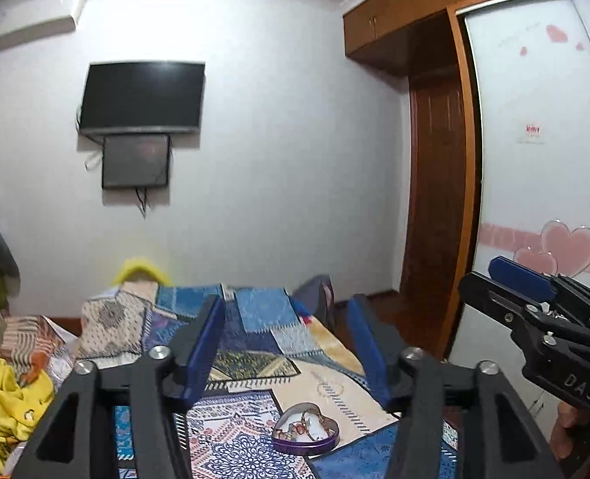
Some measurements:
What distance separates the wooden door seen at (432, 212) from the camera? Tell me briefly. Roughly 6.5 feet from the viewpoint.
From this vantage point, how far off is the purple heart-shaped box seen at (307, 430)? Tell me briefly. Somewhere near 1.1 feet.
Is it pixel (123, 302) or pixel (400, 113) that's closer to the camera? Tell me briefly. Pixel (123, 302).
